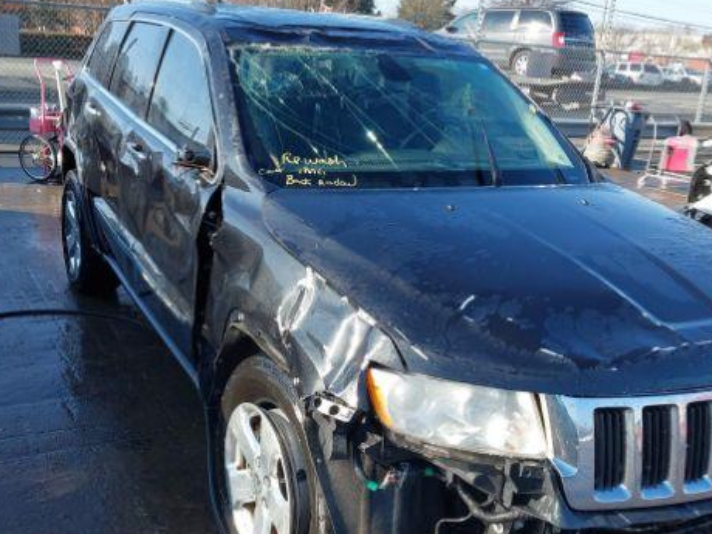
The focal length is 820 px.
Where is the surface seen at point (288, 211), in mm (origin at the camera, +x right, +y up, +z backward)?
(-241, 198, -2950)

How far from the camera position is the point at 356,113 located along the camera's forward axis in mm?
3664

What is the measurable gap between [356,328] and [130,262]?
2.34m

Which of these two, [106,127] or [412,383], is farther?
[106,127]

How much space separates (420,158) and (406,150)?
0.23ft

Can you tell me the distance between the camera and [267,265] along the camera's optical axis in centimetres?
281

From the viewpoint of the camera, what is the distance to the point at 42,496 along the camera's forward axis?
3334mm

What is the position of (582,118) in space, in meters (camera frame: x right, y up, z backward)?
(4.55, 2.98, -17.13)

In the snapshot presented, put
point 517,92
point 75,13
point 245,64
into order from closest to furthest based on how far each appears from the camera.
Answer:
point 245,64, point 517,92, point 75,13

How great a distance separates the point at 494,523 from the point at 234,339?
3.95 feet

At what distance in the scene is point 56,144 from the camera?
9761 millimetres

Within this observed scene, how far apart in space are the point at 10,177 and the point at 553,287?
8979mm

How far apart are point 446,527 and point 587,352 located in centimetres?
61

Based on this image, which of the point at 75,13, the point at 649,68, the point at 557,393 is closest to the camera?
the point at 557,393

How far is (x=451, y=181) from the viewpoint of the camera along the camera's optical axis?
11.5ft

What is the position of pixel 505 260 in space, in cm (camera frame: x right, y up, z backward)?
(48, 2, -269)

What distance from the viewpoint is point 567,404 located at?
2215 mm

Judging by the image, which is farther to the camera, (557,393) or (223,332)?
(223,332)

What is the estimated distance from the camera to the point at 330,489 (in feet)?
7.69

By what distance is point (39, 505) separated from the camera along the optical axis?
3.27m

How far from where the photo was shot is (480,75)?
4280mm

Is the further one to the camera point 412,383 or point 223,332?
point 223,332

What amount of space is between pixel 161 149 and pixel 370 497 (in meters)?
2.22
